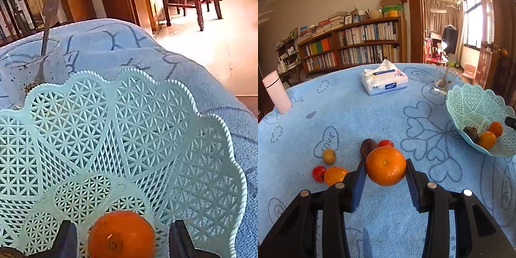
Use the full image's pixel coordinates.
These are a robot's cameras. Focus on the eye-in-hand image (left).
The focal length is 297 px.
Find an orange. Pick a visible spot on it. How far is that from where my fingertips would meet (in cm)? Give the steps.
Where the fingertips would meet: at (122, 236), depth ~ 12.9 cm
Orange: at (121, 243), depth ~ 14.9 cm
Forward = object depth - fingertip depth = 14.9 - 12.9 = 2.0 cm
Right of the fingertips ~ 0.0 cm
Down from the fingertips ~ 0.9 cm
Distance = sqrt(forward**2 + right**2 + down**2) = sqrt(2.0**2 + 0.0**2 + 0.9**2) = 2.2 cm
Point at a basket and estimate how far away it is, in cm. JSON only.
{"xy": [76, 129], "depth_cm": 23.8}
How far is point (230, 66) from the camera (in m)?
1.838
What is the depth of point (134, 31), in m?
0.407
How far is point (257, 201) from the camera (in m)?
0.162
